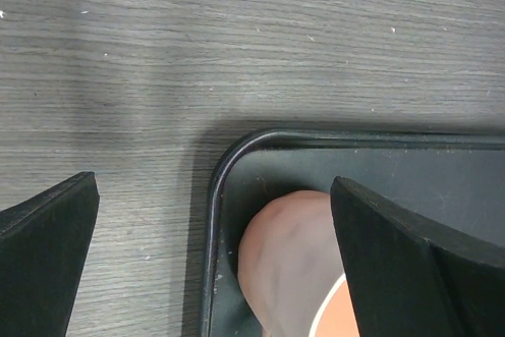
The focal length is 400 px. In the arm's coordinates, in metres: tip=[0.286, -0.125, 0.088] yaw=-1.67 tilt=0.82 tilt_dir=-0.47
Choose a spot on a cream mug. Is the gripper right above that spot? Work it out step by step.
Cream mug: at (292, 278)
Where the gripper would land: (166, 151)
Gap right in the image ~ 0.042 m
Gap up in the image ~ -0.050 m
Image right, in the arm's axes = (cos(yaw), sin(yaw)) = (cos(-1.67), sin(-1.67)) = (-0.099, -0.995)
Image up, in the arm's axes = (-sin(yaw), cos(yaw)) = (0.995, -0.099)
Move = gap right * image right + gap up * image up = 0.042 * (-0.099, -0.995) + (-0.050) * (0.995, -0.099) = (-0.054, -0.037) m
New position = tip + move = (0.286, -0.125) + (-0.054, -0.037) = (0.232, -0.162) m
Length of the move = sqrt((-0.054)**2 + (-0.037)**2) = 0.065 m
Lined up (within 0.02 m)? 0.065 >= 0.02, so no
